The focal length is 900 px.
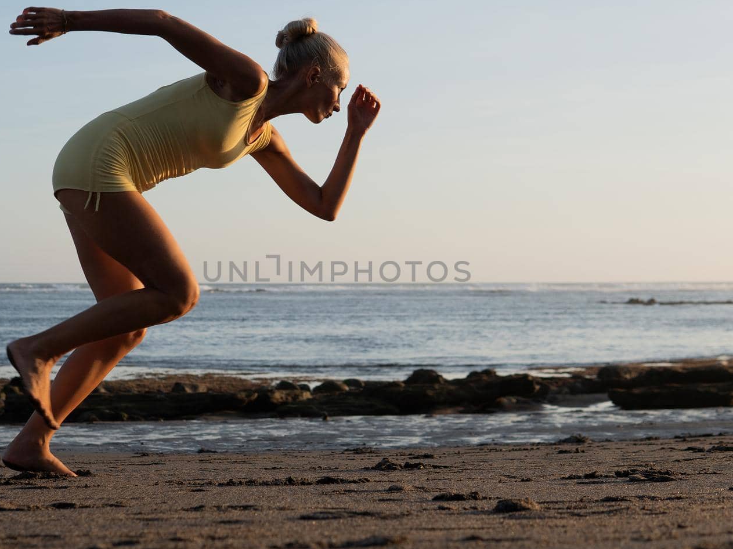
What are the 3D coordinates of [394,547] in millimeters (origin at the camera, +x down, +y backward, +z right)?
(618, -2050, 64)

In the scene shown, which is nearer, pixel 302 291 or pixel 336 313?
pixel 336 313

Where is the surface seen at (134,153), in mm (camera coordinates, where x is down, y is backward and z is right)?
(-421, -3110, -805)

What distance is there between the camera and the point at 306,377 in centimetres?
1456

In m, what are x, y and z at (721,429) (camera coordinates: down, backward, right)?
(1.34, -7.96, 3.08)

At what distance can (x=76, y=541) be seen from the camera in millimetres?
2194

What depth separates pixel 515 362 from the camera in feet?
56.1

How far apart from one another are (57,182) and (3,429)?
5.32 meters

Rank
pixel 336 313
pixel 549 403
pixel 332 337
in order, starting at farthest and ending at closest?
pixel 336 313 > pixel 332 337 > pixel 549 403

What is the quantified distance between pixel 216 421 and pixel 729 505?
6.37 metres

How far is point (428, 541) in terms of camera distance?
214 centimetres

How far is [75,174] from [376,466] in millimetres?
2287

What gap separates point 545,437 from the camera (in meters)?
7.50

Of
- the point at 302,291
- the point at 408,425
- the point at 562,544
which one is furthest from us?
the point at 302,291

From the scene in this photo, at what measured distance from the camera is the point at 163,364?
16049 mm

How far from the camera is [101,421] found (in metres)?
8.27

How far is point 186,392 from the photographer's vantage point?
973cm

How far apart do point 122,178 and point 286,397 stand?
667 cm

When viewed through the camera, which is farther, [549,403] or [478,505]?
[549,403]

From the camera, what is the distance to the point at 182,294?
314cm

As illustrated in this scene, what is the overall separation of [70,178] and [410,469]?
2.33m

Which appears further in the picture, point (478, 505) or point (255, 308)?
point (255, 308)

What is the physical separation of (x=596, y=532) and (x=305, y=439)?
5.33 m
